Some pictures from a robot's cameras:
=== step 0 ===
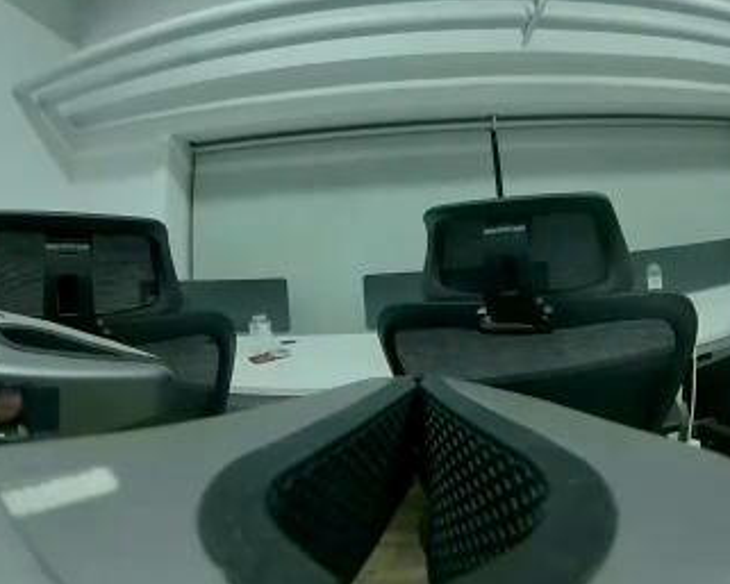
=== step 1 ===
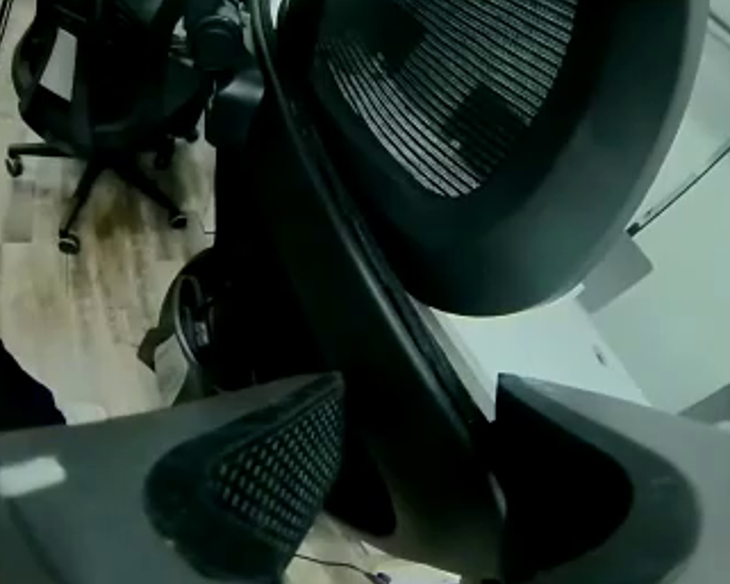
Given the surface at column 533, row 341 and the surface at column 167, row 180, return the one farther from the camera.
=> The surface at column 167, row 180.
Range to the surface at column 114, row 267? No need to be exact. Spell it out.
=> Three feet.
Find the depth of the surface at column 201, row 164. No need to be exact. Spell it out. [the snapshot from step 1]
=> Five feet.
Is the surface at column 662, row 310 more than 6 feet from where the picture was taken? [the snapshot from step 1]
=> No.
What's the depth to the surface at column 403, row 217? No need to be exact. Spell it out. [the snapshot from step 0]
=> Six feet.
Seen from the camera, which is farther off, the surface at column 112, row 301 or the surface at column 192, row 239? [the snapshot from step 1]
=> The surface at column 192, row 239.
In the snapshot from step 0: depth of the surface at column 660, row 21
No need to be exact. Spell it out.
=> Three feet.
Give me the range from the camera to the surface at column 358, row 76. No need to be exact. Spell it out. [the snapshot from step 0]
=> Five feet.
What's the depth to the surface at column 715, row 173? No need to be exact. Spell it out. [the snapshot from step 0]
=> Four feet.
